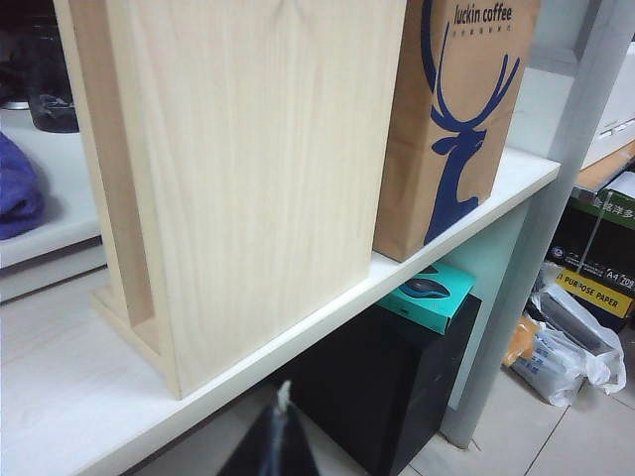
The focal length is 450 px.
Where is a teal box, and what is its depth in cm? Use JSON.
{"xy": [432, 292], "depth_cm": 82.7}
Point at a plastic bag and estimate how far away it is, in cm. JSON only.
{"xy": [571, 348], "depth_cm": 127.6}
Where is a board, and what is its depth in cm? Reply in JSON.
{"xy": [248, 179], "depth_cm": 25.4}
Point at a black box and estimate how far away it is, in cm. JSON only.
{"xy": [388, 387], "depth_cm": 87.6}
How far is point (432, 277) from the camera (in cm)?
86.5
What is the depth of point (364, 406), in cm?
95.0
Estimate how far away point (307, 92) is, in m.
0.262
